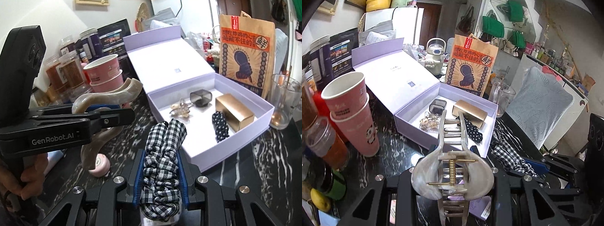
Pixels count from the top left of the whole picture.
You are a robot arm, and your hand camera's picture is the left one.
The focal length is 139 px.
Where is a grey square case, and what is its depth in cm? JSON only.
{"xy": [201, 97], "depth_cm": 33.4}
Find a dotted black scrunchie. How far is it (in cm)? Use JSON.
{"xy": [220, 126], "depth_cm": 26.0}
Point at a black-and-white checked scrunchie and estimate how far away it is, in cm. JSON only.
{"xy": [163, 160], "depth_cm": 10.2}
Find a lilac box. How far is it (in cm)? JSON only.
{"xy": [215, 156], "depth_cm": 21.2}
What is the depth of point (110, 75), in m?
0.289
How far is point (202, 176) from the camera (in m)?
0.080
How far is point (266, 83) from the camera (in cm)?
27.8
